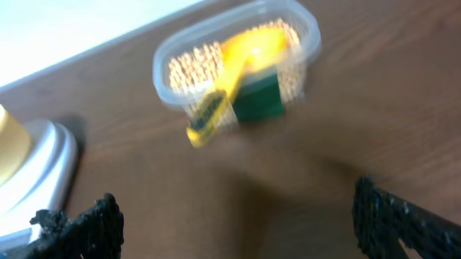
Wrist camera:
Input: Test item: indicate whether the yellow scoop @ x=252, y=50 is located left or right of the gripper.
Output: right
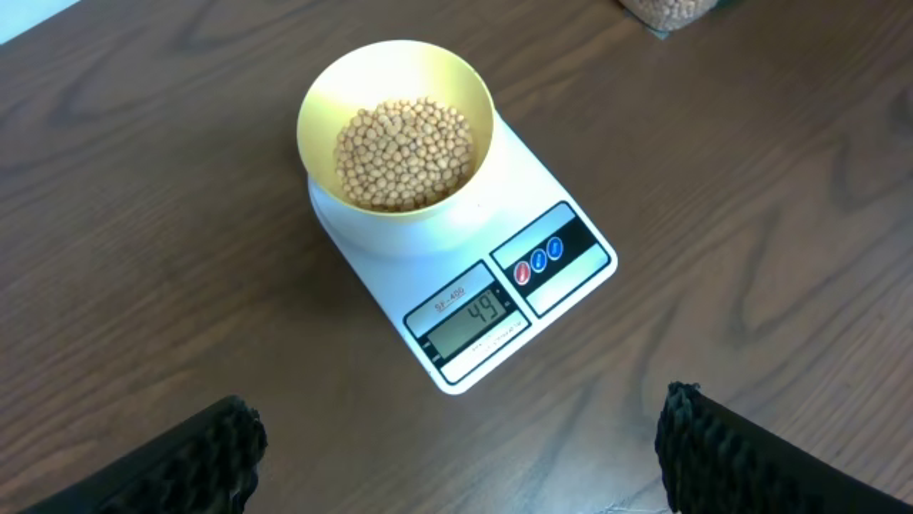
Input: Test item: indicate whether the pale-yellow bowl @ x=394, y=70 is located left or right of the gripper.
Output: left
